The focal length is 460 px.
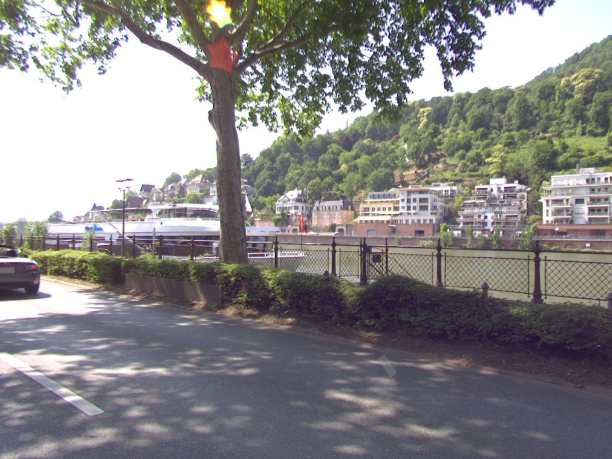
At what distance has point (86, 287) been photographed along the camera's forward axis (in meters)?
14.2

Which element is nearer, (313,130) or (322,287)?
(322,287)

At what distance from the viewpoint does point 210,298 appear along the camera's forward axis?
10136 mm

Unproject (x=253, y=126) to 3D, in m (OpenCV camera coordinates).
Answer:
(-2.35, -4.58, 21.44)

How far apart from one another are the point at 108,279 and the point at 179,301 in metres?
3.87

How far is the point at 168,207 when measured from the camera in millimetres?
40601

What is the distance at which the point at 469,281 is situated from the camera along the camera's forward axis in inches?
406

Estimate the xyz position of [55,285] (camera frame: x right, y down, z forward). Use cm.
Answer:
(-785, 169, 1542)

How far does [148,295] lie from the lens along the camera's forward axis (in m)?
11.7

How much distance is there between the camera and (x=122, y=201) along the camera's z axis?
21.8 m

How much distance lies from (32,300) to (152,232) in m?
29.5

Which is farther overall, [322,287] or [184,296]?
[184,296]

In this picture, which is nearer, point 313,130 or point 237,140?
point 237,140

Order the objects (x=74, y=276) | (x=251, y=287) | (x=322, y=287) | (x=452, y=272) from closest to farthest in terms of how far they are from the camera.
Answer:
(x=322, y=287) → (x=251, y=287) → (x=452, y=272) → (x=74, y=276)

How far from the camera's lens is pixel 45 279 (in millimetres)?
11569

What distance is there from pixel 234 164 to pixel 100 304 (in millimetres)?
4601

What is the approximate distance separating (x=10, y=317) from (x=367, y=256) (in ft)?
25.7

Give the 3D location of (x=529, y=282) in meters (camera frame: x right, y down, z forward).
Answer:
(4.60, 1.05, 9.20)

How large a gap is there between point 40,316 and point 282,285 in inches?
178

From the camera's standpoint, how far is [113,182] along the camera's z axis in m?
22.0

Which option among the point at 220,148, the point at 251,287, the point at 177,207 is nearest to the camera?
the point at 251,287

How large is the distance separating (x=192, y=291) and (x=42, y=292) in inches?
158

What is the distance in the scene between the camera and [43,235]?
112 ft
